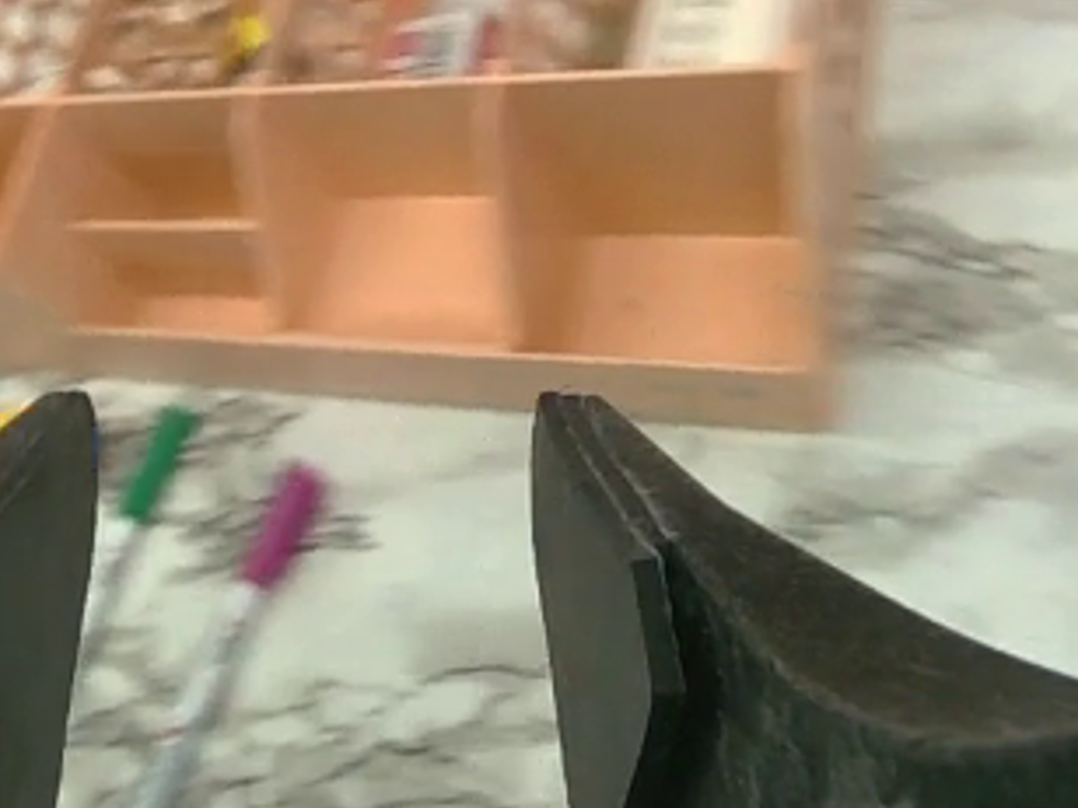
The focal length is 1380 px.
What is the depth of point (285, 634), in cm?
42.3
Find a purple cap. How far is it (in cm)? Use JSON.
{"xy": [288, 515], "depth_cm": 43.5}
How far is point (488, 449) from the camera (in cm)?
42.4
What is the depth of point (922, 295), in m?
0.389
